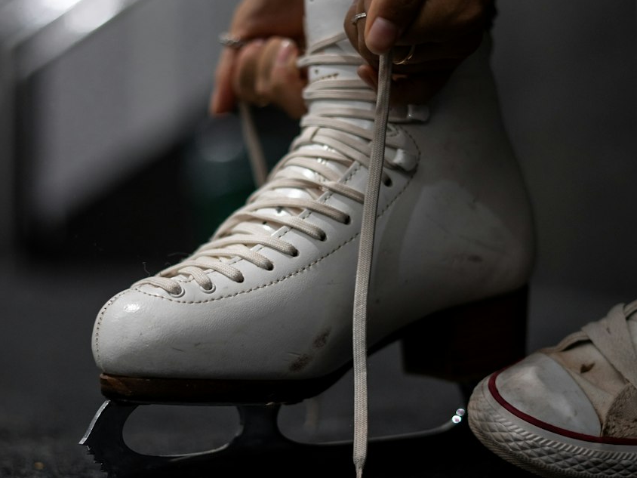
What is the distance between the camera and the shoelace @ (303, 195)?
0.743 m
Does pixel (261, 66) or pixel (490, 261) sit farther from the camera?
pixel (261, 66)
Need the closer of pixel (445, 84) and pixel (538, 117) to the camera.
pixel (445, 84)
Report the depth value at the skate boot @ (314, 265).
0.721 m
